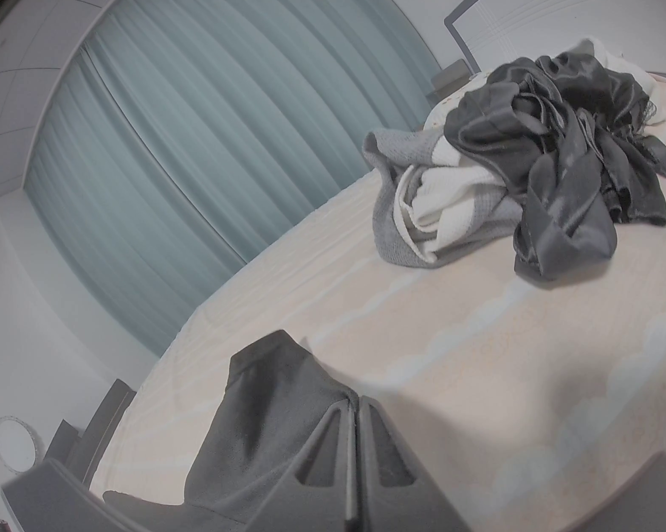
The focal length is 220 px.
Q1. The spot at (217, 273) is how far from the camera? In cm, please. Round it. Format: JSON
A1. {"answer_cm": 149}

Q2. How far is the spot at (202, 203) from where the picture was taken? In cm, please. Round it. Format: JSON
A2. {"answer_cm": 129}

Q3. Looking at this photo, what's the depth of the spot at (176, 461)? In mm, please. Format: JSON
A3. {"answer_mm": 170}

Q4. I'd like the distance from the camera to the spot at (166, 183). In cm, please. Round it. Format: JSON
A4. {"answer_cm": 122}

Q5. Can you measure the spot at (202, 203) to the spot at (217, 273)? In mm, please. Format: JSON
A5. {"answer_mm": 489}

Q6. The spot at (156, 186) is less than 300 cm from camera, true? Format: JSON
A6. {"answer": true}

